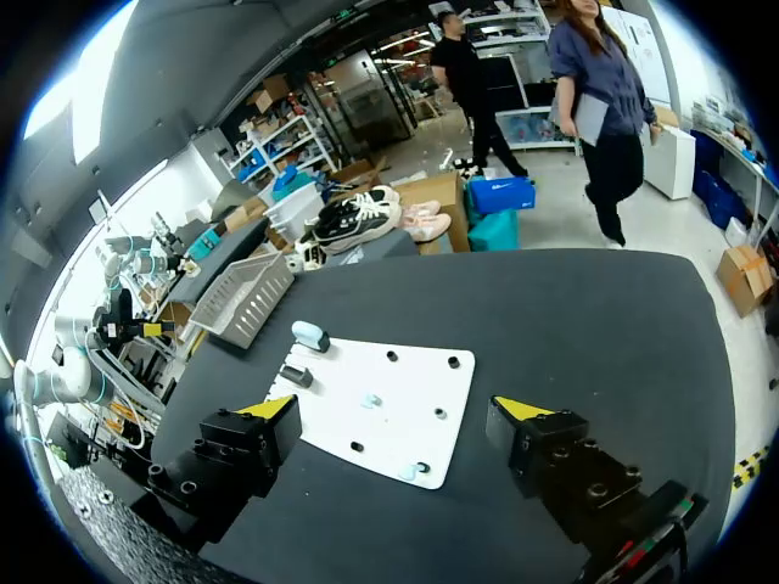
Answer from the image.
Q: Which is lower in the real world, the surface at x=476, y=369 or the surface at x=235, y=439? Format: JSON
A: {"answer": "surface at x=476, y=369"}
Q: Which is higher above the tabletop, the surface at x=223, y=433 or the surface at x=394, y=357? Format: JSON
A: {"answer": "surface at x=223, y=433"}
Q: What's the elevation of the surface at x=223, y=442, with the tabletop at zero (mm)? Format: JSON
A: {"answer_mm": 220}
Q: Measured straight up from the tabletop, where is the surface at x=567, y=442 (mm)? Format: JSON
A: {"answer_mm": 176}
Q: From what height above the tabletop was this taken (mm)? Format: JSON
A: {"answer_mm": 265}
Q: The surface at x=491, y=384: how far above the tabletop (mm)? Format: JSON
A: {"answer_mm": 0}
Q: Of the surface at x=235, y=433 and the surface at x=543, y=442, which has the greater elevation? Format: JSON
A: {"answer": "surface at x=235, y=433"}
